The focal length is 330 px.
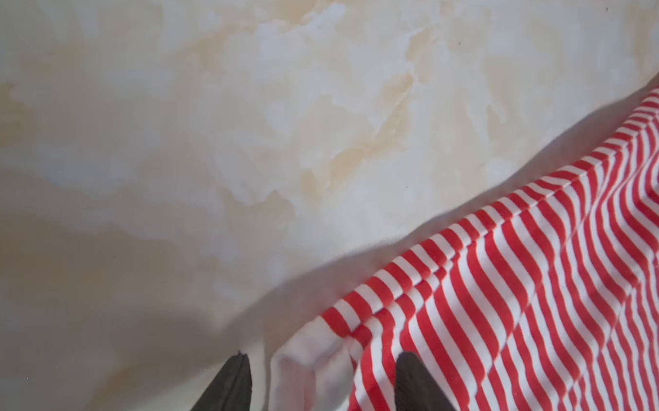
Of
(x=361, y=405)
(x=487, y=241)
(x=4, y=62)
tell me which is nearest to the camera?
(x=4, y=62)

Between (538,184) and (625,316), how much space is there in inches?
3.85

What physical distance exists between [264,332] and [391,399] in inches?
2.08

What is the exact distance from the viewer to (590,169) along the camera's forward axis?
0.499 ft

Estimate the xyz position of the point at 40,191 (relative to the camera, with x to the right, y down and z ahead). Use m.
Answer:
(-0.074, -0.003, 0.080)

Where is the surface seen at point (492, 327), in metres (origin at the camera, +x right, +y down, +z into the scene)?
(0.066, 0.046, 0.136)

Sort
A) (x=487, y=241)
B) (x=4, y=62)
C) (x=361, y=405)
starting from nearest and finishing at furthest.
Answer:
(x=4, y=62), (x=361, y=405), (x=487, y=241)

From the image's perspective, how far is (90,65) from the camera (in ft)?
0.268

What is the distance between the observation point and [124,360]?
9.1cm

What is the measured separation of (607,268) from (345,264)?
145 millimetres

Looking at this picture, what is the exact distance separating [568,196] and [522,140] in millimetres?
33

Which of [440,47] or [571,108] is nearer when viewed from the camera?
[440,47]

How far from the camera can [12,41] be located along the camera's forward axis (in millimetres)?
75

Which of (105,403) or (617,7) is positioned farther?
(617,7)

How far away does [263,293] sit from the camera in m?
0.105

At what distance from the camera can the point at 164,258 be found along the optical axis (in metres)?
0.093

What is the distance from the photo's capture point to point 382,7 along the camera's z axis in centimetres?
11.1

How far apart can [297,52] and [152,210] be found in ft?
0.206

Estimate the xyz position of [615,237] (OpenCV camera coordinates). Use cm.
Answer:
(14.6, 1.5, 17.2)

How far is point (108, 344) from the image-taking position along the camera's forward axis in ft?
0.294

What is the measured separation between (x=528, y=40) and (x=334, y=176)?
10.2 centimetres

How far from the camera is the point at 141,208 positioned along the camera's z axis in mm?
89
